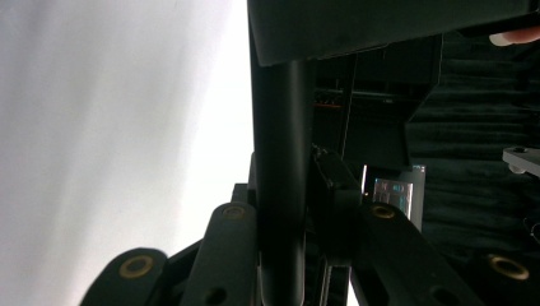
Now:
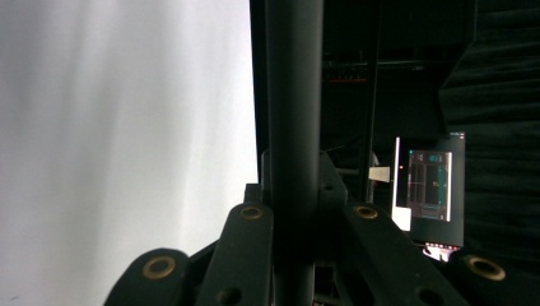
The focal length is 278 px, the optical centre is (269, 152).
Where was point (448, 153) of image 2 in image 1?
[410, 184]
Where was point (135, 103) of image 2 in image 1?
[113, 143]
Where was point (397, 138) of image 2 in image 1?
[365, 166]
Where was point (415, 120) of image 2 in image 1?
[382, 150]
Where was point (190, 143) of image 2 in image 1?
[165, 179]
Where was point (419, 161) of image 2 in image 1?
[383, 189]
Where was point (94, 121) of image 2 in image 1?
[66, 164]
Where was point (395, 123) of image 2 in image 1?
[364, 151]
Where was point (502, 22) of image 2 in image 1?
[462, 69]
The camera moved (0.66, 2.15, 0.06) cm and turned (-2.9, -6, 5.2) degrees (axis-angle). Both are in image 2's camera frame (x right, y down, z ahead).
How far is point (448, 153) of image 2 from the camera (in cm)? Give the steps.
Match in image 1: (410, 184)
Lens distortion: small
Corrected for the turn = (410, 184) rotated by (2.9, 6, -5.2) degrees = (450, 156)
Shift in y = 156 - 153 = 3 px, too small to triangulate
Depth by eye ≈ 155.4 cm
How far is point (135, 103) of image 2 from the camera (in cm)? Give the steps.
Match in image 1: (113, 143)
Lens distortion: small
Corrected for the turn = (113, 143) rotated by (2.9, 6, -5.2) degrees = (148, 142)
Shift in y = 142 - 103 = 39 px
Pixels from centre = 142 - 152 = -10 px
Depth = (focal length · move down - pixels from centre · move ahead) / shift = (278 · 2.15 - (-10) · 0.06) / 39 = (597.7 - (-0.6)) / 39 = 598.3 / 39 = 15.3 cm
